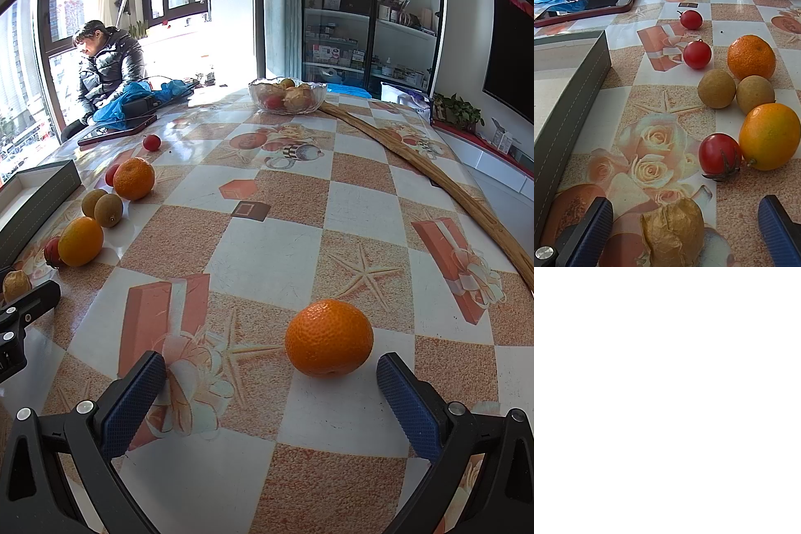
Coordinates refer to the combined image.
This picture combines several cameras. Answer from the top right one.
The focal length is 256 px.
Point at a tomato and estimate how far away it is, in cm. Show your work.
Location: (719, 156)
Edge pixels: (713, 133), (726, 177)
Span in pixels = sqrt((726 - 713)^2 + (177 - 133)^2) = 46 px
True span ≈ 2.3 cm
Depth = focal length * true span / span in pixels = 256 * 2.3 / 46 = 12.8 cm
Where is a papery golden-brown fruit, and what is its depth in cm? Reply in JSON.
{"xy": [673, 236], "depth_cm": 9.1}
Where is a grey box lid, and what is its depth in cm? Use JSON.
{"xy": [558, 127], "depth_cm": 13.3}
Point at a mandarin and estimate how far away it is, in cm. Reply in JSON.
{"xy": [751, 57], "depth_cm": 16.6}
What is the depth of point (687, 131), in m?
0.16
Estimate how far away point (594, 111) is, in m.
0.18
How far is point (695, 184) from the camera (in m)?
0.13
